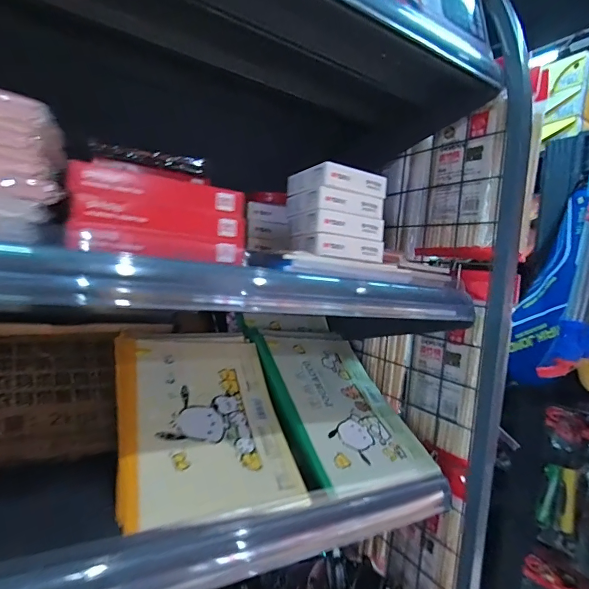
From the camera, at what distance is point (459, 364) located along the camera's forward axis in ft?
1.829

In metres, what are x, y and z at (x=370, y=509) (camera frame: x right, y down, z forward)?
(0.086, 0.241, 0.458)

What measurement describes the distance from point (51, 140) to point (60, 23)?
0.394 m

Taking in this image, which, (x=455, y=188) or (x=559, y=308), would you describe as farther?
(x=559, y=308)

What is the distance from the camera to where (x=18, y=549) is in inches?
16.97

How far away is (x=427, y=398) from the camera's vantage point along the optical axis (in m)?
0.594

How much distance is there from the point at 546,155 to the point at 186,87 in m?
1.488

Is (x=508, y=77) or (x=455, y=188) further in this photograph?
(x=455, y=188)

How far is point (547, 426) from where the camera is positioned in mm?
1510

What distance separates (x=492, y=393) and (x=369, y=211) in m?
0.282

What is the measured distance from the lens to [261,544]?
383 millimetres

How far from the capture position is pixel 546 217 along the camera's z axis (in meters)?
1.560

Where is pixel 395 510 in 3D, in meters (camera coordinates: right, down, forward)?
(0.118, 0.253, 0.477)

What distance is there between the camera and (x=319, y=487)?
448 millimetres

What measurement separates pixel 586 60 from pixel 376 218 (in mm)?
1721

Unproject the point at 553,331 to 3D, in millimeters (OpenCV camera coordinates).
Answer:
(919, 133, 1446)

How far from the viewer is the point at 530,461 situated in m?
1.620

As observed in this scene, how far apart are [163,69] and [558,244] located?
147.7 cm

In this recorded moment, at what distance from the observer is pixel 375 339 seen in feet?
2.329

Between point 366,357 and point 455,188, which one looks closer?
point 455,188

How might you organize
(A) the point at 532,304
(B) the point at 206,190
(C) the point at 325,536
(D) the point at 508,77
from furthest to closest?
(A) the point at 532,304, (D) the point at 508,77, (C) the point at 325,536, (B) the point at 206,190

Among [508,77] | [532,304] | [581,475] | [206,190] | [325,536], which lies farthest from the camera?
[532,304]

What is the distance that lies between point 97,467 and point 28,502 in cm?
7.3
